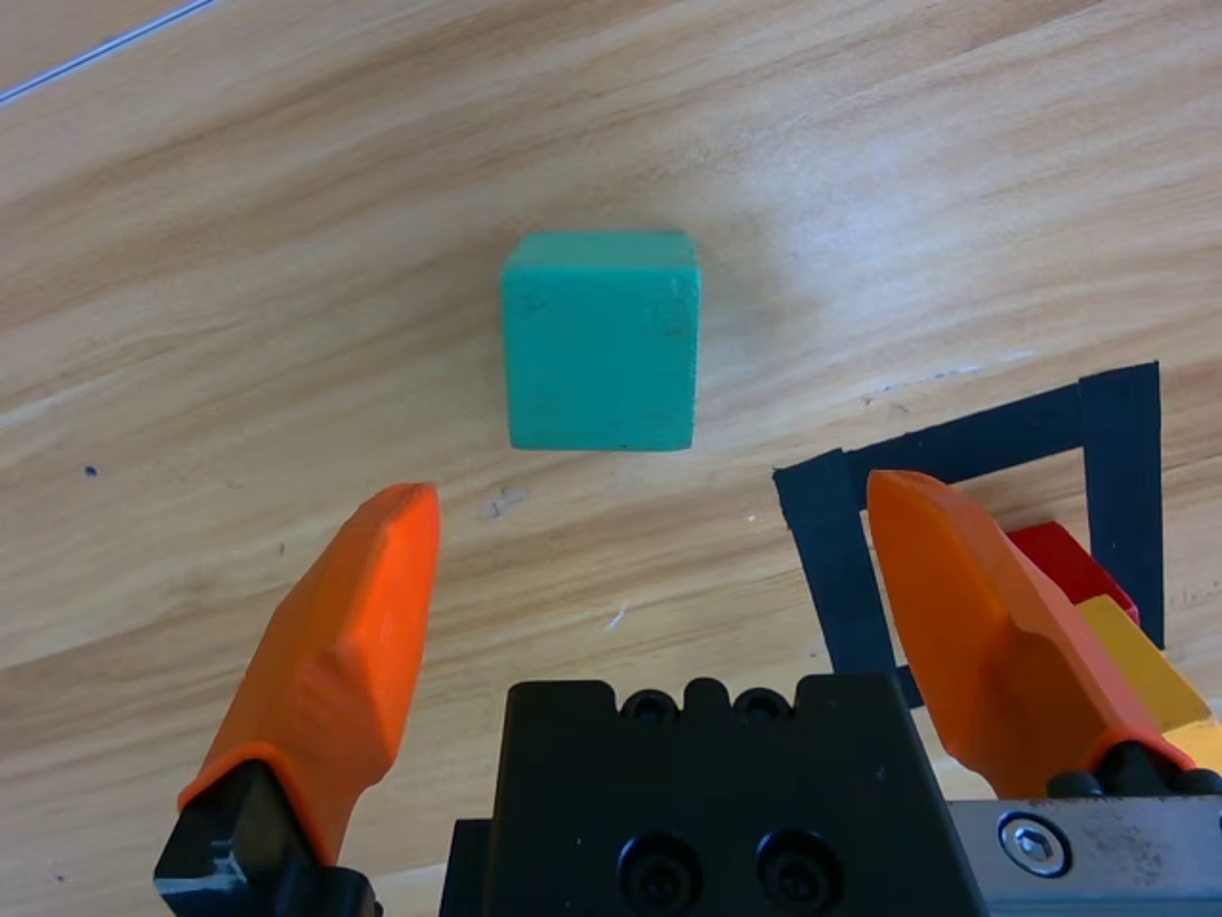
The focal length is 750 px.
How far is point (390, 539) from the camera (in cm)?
11.4
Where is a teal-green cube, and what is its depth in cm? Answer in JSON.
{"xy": [600, 306], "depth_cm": 15.1}
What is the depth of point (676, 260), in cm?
15.4
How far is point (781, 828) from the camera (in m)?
0.063
